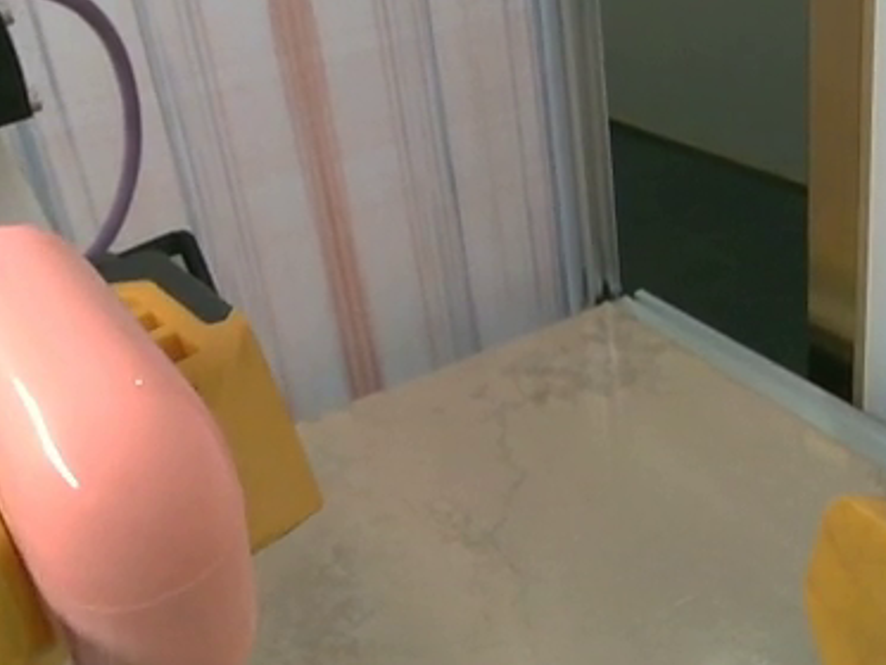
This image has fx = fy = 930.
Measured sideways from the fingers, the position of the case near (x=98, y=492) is 0.024 m to the left.
